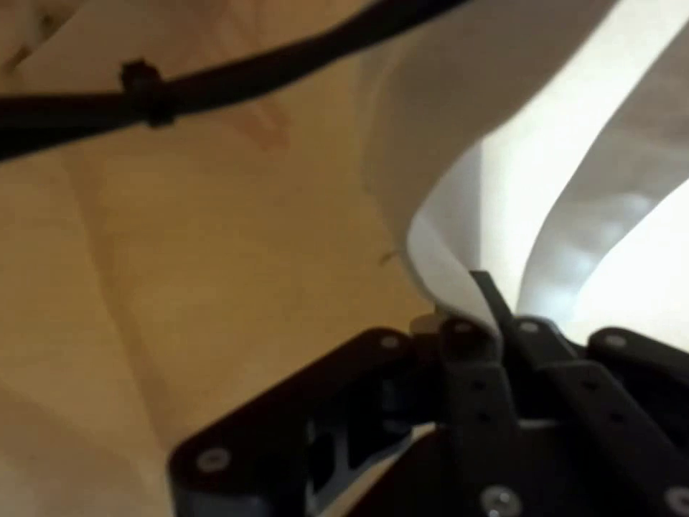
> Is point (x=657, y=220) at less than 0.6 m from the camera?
yep
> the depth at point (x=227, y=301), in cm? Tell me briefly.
Point (x=227, y=301) is at a depth of 27.5 cm.
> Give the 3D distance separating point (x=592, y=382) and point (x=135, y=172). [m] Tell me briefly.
The actual distance between point (x=592, y=382) and point (x=135, y=172) is close to 0.257 m.
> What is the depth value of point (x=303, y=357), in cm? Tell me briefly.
Point (x=303, y=357) appears at a camera distance of 26.8 cm.
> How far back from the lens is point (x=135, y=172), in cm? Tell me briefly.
Looking through the camera, point (x=135, y=172) is about 28.8 cm away.
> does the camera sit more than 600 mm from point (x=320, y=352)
nope
